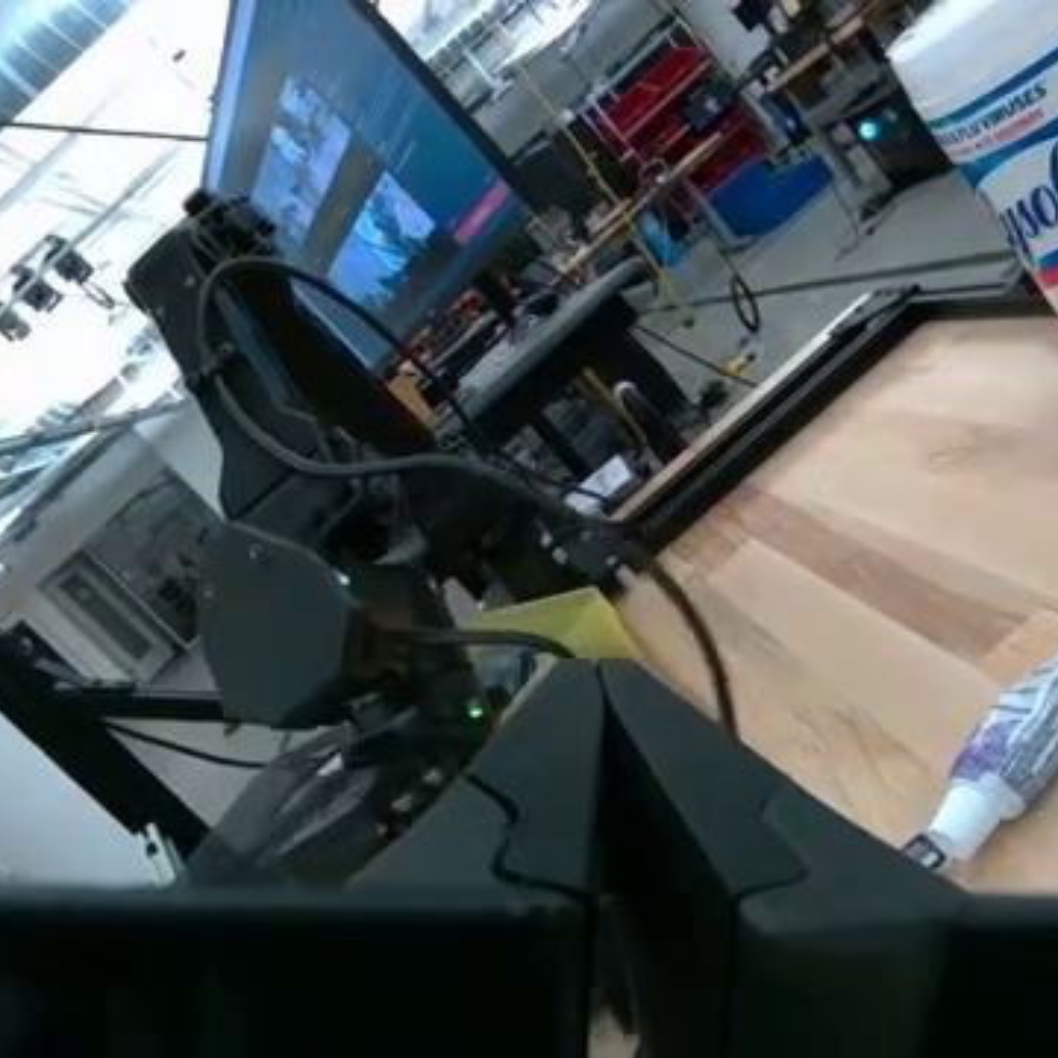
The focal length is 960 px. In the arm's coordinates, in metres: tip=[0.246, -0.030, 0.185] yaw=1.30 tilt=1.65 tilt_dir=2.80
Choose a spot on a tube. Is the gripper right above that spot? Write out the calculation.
Tube: pixel (1024, 739)
Where the gripper would land: below the picture
Offset right in the picture ≈ 0.058 m
Offset up in the picture ≈ 0.194 m
Picture right, in the arm's axes = (cos(yaw), sin(yaw)) = (cos(1.30), sin(1.30)) = (0.267, 0.964)
Picture up, in the arm's axes = (-sin(yaw), cos(yaw)) = (-0.964, 0.267)
Move = offset right × picture right + offset up × picture up = 0.058 × (0.267, 0.964) + 0.194 × (-0.964, 0.267) = (-0.172, 0.108) m
New position = tip + move = (0.246, -0.030) + (-0.172, 0.108) = (0.074, 0.078) m
Length of the move = √((-0.172)² + 0.108²) = 0.203 m
Lined up (within 0.02 m)? 0.203 ≥ 0.02, so no
